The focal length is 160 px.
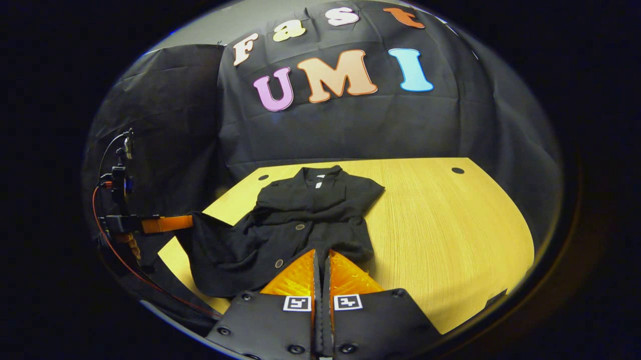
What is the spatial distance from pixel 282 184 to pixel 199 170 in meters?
0.801

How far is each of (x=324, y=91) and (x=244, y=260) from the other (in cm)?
87.6

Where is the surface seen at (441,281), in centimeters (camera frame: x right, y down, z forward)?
(19.6, 15.3, 16.8)

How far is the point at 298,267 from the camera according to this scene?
0.113m

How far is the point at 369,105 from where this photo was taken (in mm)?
654

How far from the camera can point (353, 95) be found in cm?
65.3

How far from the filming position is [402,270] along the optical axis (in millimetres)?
217

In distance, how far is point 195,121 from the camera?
31.48 inches

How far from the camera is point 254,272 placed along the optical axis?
0.257 metres

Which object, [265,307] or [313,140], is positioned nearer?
[265,307]

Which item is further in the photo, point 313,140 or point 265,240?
point 313,140

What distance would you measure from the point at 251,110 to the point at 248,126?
129mm

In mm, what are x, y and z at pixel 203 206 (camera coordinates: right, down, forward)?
(-841, 91, 1011)

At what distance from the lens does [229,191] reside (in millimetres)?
712

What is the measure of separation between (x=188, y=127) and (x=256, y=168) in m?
0.651

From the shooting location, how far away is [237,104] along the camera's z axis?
2.977ft

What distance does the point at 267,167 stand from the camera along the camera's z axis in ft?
3.094

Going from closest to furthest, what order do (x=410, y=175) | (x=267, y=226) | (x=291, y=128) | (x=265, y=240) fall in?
(x=265, y=240)
(x=267, y=226)
(x=410, y=175)
(x=291, y=128)

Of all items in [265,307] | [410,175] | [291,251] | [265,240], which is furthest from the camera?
[410,175]

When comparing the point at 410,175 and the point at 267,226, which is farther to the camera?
the point at 410,175

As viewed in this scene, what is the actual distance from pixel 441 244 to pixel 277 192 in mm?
497

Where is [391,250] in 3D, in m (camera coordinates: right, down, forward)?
(0.135, 0.111, 0.263)

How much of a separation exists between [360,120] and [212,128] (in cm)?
105.6
